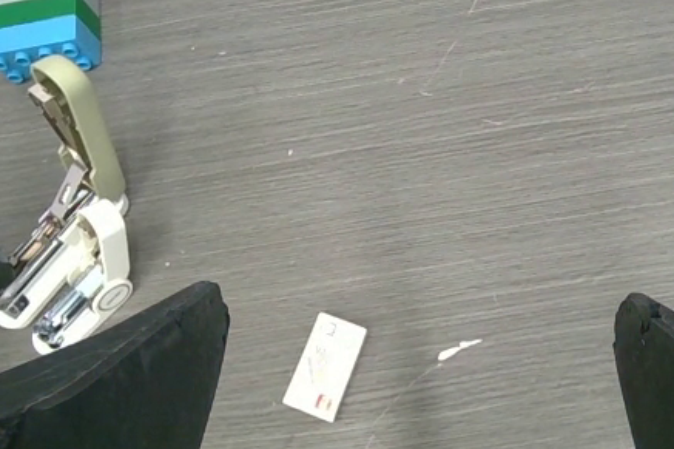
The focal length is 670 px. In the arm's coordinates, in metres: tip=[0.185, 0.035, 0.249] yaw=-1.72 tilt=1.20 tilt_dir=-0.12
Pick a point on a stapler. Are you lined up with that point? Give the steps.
Stapler: at (68, 289)
Going straight down, the gripper lands at: (455, 391)
Offset right in the picture ≈ -0.234 m
Offset up in the picture ≈ 0.060 m
Picture right, in the arm's axes = (cos(yaw), sin(yaw)) = (cos(-1.72), sin(-1.72)) = (-0.149, -0.989)
Picture up, in the arm's axes = (-sin(yaw), cos(yaw)) = (0.989, -0.149)
Move = offset right × picture right + offset up × picture up = -0.234 × (-0.149, -0.989) + 0.060 × (0.989, -0.149) = (0.094, 0.222) m
New position = tip + move = (0.185, 0.035) + (0.094, 0.222) = (0.279, 0.257) m
Distance to move = √(0.094² + 0.222²) = 0.241 m
Lined up (within 0.02 m)? 0.241 ≥ 0.02, so no
